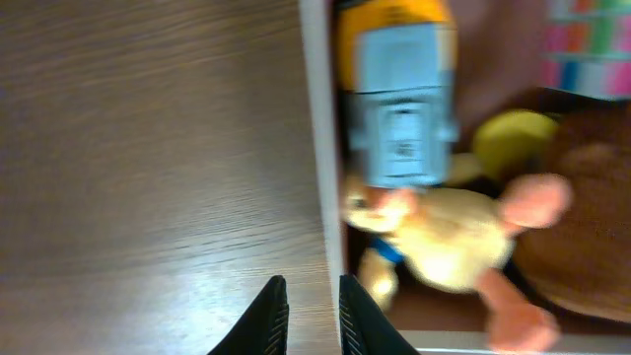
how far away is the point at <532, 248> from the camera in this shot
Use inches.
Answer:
6.8 inches.
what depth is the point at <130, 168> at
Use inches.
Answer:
10.7 inches.
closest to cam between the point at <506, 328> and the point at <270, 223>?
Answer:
The point at <506, 328>.
